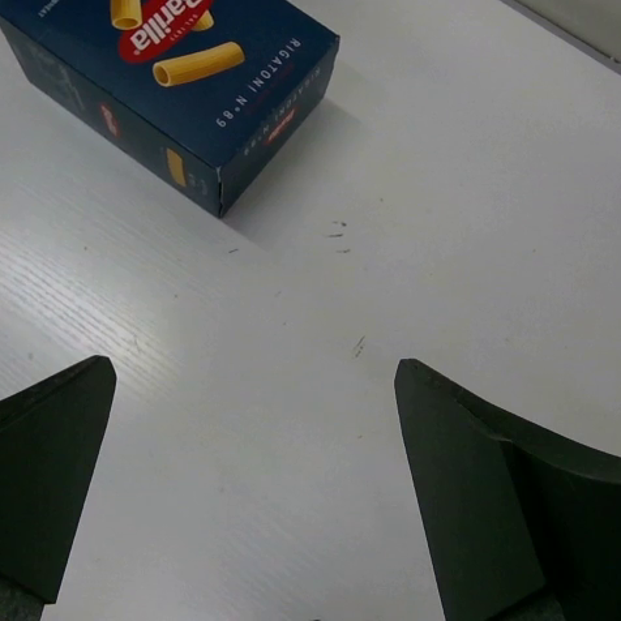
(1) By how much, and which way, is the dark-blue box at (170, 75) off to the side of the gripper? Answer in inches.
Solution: left: 2.5
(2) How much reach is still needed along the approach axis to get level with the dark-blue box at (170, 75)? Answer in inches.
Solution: 9.6
